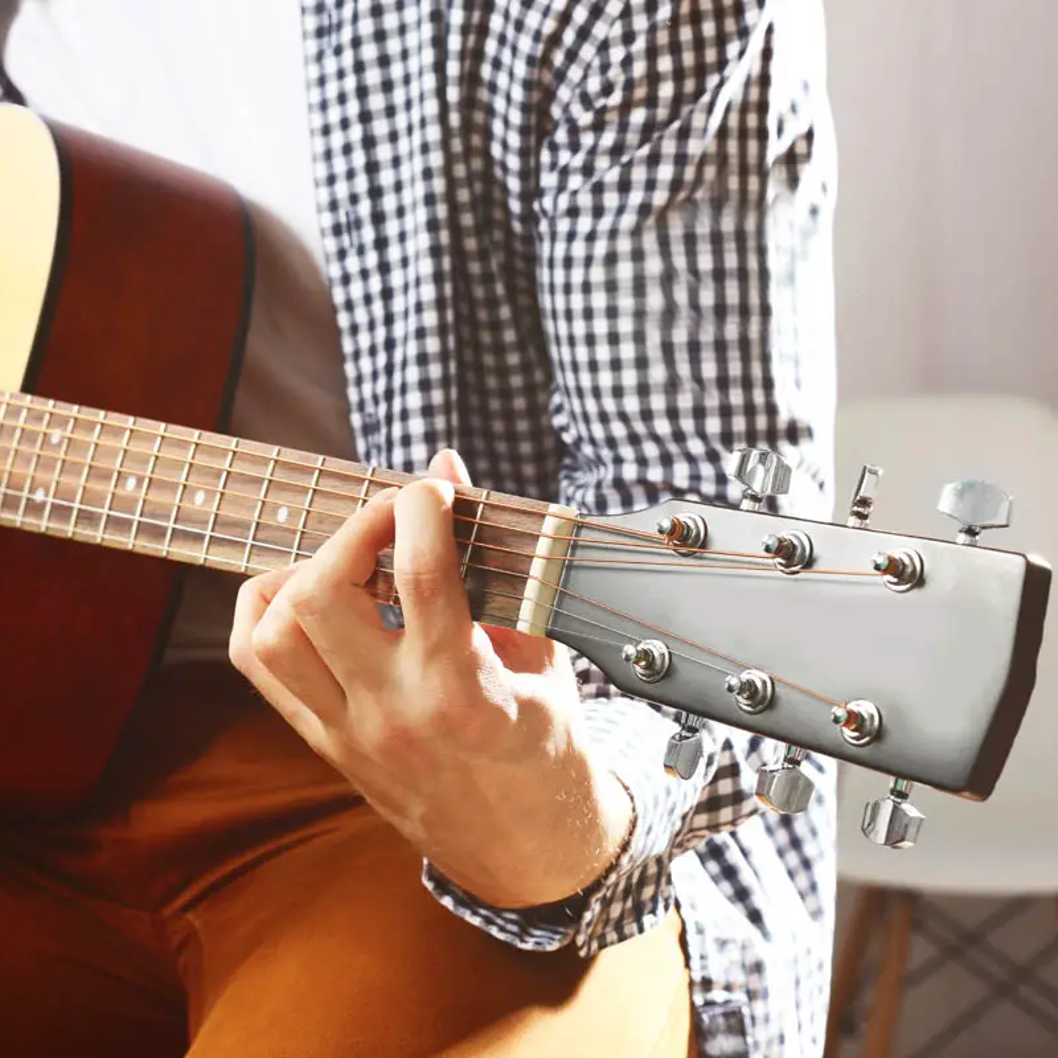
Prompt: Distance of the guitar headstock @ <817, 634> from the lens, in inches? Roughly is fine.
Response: 28

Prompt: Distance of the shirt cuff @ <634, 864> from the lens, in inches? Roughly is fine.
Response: 33

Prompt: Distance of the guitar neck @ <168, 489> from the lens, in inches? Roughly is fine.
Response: 35

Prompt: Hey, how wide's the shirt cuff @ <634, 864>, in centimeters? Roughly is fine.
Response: 11

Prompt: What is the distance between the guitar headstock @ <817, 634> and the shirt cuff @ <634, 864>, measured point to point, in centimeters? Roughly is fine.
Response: 17

